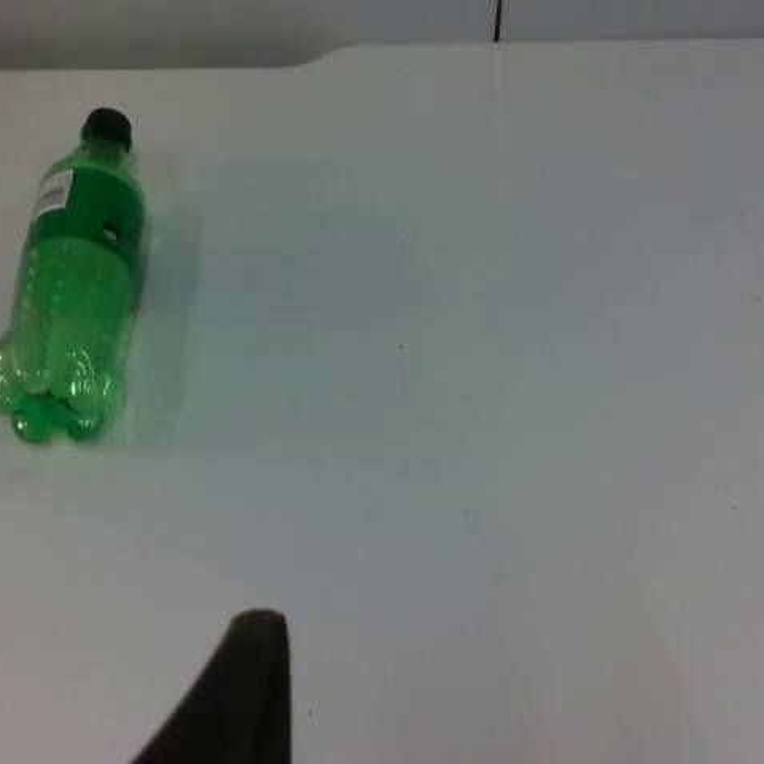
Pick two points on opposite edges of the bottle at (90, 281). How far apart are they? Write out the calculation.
Real size ≈ 6.0 cm
Endpoints: (21, 261), (134, 294)
Size in the image = sqrt((134 - 21)^2 + (294 - 261)^2) = 118 px
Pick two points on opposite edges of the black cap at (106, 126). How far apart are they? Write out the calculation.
Real size ≈ 2.7 cm
Endpoints: (87, 121), (131, 133)
Size in the image = sqrt((131 - 87)^2 + (133 - 121)^2) = 46 px
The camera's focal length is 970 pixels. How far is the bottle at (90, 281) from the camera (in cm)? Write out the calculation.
Distance = focal length * real size / size in the image = 970 * 6.0 / 118 = 49.3 cm
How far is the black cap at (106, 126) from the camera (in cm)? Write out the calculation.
Distance = focal length * real size / size in the image = 970 * 2.7 / 46 = 56.9 cm
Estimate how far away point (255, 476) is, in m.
0.476
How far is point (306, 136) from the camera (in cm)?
65.5
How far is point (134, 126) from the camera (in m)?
0.671
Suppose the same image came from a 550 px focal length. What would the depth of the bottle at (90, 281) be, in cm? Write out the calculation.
Distance = focal length * real size / size in the image = 550 * 6.0 / 118 = 28.0 cm
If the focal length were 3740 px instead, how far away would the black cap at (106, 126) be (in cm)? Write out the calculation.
Distance = focal length * real size / size in the image = 3740 * 2.7 / 46 = 219.5 cm
